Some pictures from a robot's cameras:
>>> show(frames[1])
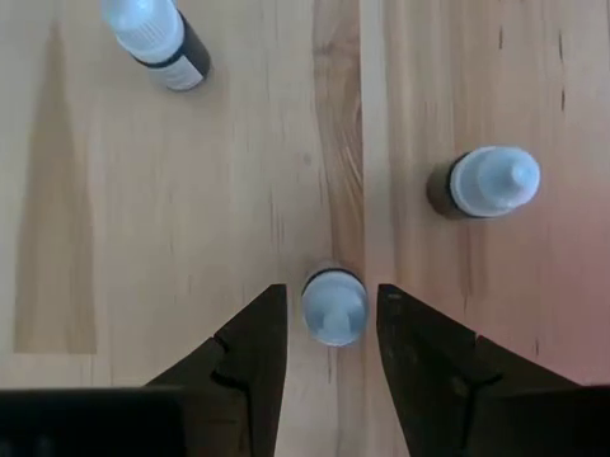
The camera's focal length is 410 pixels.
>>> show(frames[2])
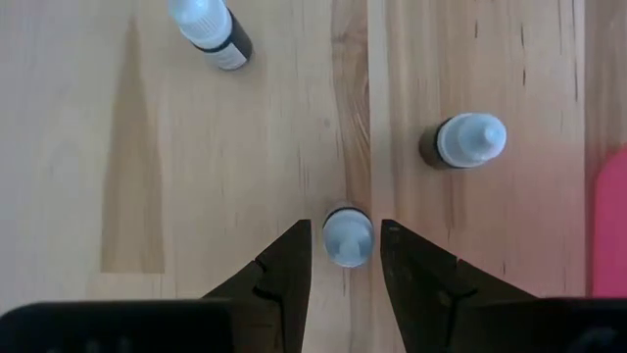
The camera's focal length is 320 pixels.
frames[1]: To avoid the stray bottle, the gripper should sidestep left.
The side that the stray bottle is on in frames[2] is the right.
